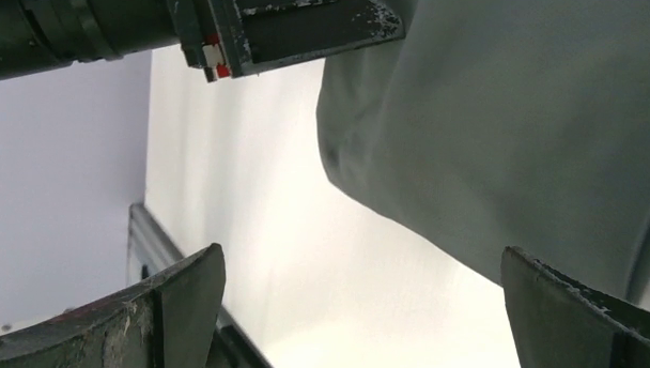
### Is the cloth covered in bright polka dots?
No, the cloth is a plain, dark colour.

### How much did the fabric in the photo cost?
The photo can't show what the fabric cost, so I can't tell.

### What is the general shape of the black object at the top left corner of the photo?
Long and cylindrical

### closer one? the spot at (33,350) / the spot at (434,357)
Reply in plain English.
I'd say the spot at (33,350).

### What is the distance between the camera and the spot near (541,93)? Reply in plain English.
Roughly 0.185 m.

